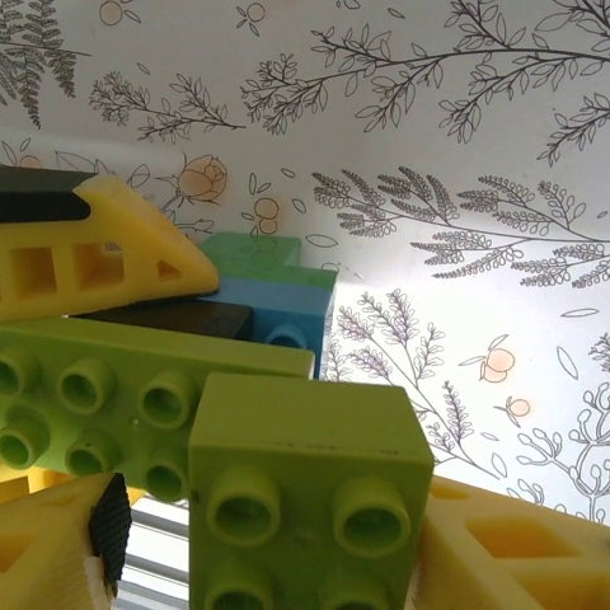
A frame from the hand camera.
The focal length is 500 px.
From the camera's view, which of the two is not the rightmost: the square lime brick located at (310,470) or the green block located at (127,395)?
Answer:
the green block
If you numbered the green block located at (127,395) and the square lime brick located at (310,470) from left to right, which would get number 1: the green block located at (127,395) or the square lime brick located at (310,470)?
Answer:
the green block
